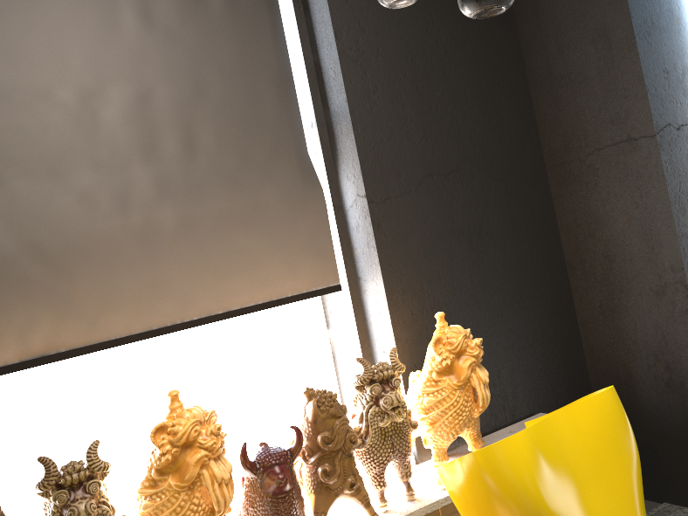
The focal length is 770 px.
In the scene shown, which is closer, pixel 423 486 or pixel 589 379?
pixel 423 486

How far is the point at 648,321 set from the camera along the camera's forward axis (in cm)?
355

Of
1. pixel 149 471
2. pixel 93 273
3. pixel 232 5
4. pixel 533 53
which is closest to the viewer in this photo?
pixel 149 471

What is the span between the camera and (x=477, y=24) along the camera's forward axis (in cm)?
373

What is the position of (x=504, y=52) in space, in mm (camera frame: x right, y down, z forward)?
(809, -1036, 3807)

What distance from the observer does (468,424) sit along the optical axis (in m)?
2.99

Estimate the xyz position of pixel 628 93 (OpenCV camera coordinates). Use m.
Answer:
(1.28, -0.74, 3.38)

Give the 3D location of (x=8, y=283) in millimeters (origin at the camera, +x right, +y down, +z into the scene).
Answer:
(-1184, 86, 2800)

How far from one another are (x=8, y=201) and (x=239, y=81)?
1.06 m

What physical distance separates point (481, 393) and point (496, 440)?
1.94 ft

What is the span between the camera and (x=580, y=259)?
150 inches

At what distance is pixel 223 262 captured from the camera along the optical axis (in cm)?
322

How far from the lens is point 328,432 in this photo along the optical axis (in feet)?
8.73

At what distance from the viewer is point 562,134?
3752mm

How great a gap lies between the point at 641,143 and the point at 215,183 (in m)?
1.88

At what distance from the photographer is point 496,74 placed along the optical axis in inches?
148

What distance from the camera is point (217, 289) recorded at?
3.20 m

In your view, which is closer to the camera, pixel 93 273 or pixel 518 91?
pixel 93 273

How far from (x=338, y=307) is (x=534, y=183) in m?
1.18

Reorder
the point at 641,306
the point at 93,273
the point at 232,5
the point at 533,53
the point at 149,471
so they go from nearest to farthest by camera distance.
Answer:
the point at 149,471 < the point at 93,273 < the point at 232,5 < the point at 641,306 < the point at 533,53

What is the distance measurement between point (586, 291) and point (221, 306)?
1819mm

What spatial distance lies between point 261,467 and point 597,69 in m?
2.32
